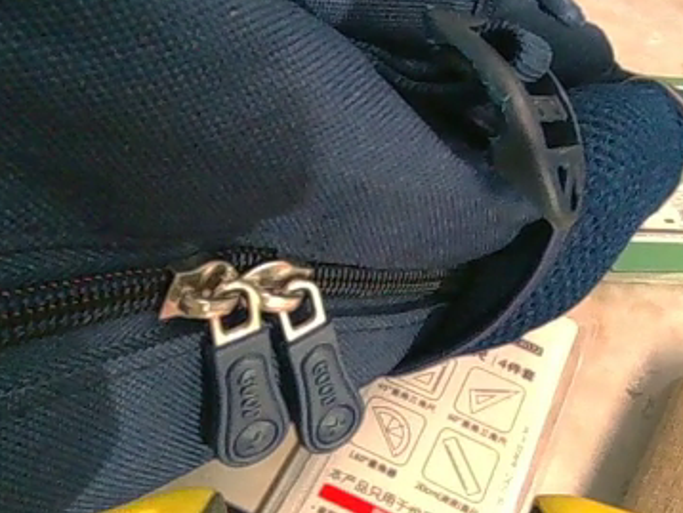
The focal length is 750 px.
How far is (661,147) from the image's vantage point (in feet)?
0.578

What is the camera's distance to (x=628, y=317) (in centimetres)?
33.9

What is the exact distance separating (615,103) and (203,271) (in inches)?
4.19

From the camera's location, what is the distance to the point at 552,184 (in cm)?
12.3

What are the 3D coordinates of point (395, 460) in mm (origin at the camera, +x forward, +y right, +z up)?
(279, 20, -76)

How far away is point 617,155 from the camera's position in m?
0.165

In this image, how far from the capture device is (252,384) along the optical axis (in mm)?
129

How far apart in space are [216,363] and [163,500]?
0.127 ft

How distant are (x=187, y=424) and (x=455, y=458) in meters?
0.174

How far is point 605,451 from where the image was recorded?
0.967ft

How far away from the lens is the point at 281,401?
0.134 metres

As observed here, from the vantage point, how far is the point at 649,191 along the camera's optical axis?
0.175m

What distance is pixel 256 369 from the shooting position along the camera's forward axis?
128 millimetres

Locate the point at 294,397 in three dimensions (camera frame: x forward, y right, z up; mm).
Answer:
(133, -8, -25)

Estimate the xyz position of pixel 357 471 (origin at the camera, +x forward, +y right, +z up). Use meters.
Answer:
(0.276, 0.006, -0.079)
